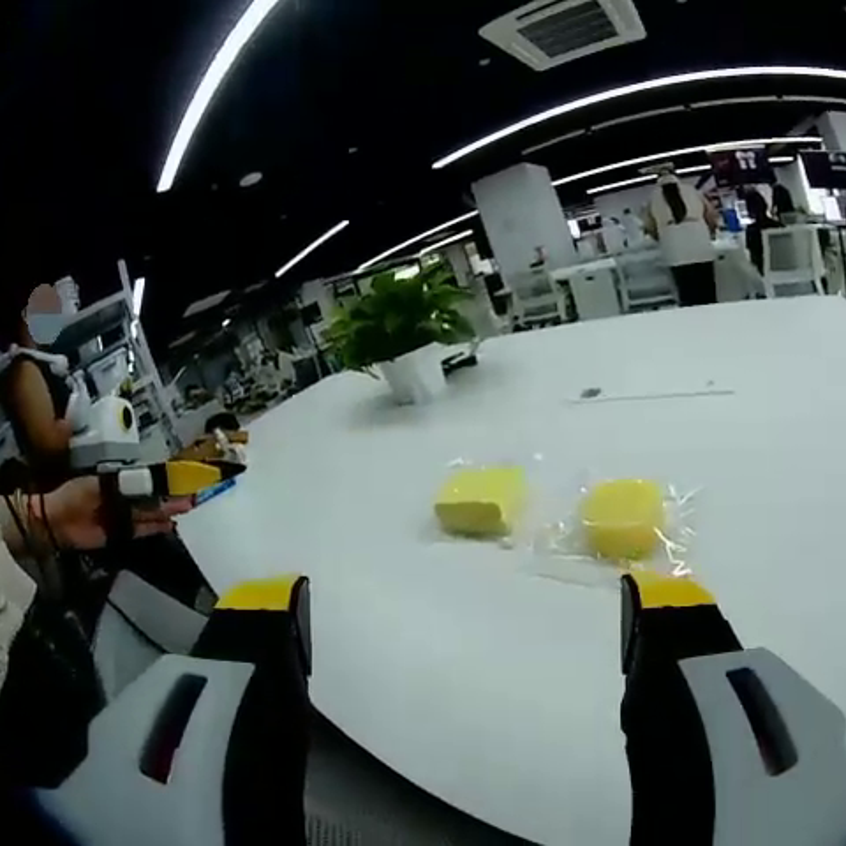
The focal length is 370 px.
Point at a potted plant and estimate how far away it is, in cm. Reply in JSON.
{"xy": [393, 326], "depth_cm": 78.8}
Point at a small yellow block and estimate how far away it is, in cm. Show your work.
Pixel: (480, 501)
Edge pixels: (436, 501), (524, 501)
Apparent span = 524 - 436 = 88 px
Real span ≈ 9.7 cm
Distance from the camera = focal length × real span / apparent span = 370 × 9.7 / 88 = 40.8 cm
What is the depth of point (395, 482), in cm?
57.8
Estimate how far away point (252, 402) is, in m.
5.561
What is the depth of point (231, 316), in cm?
529.3
